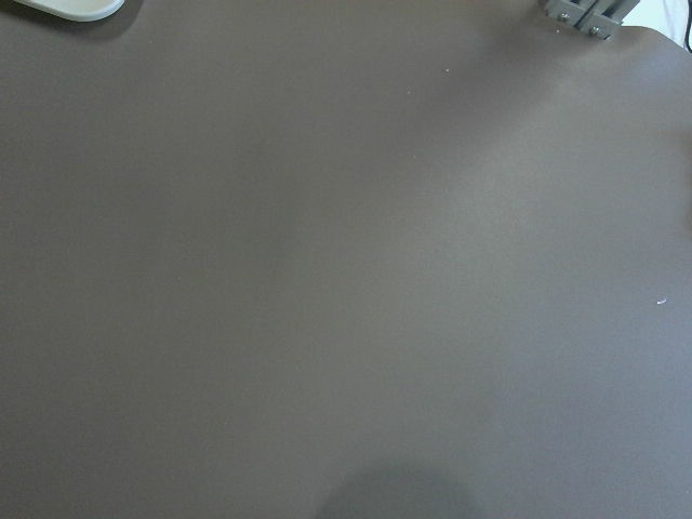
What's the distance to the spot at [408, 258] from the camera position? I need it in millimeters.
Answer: 387 millimeters.
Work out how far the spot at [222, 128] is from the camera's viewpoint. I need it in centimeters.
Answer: 38.8 centimeters.
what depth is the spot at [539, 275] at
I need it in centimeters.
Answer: 40.4 centimeters.
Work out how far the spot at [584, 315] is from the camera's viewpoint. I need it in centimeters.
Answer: 40.2 centimeters.
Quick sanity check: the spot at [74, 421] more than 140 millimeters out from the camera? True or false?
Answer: True.
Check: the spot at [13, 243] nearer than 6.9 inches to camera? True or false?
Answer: False.
